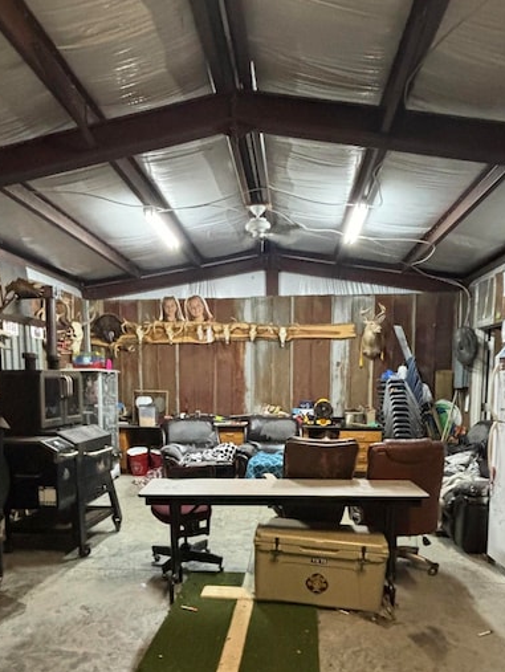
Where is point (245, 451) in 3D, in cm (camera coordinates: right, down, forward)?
(-9, 155, 647)

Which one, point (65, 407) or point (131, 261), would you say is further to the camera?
point (131, 261)

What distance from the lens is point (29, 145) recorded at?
408 centimetres

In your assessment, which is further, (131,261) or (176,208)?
(131,261)

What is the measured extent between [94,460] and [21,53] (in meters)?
2.97

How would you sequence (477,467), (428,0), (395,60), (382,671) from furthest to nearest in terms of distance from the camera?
(477,467), (395,60), (428,0), (382,671)

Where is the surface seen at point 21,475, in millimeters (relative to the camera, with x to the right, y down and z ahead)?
(-1852, 1126, 3836)

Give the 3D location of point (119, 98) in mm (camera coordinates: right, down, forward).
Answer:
(-942, -1612, 3880)

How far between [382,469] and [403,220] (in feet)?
10.9

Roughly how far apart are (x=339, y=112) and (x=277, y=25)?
2.97 feet

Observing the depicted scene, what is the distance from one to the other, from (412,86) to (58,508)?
3848 millimetres

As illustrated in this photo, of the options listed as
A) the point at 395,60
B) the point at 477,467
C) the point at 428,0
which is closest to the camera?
the point at 428,0

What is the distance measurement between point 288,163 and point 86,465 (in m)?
3.30

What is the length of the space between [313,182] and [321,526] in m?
3.47

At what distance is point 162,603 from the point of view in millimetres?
3029

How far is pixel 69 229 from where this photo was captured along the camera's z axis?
5.95 metres

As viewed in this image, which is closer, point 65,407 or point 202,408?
point 65,407

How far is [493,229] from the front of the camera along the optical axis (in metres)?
5.66

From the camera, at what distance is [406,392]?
6.81 m

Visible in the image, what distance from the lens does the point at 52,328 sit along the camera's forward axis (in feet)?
18.0

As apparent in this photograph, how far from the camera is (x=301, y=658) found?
7.86 feet

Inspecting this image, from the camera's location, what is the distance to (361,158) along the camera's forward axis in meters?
4.65

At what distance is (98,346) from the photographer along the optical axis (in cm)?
815
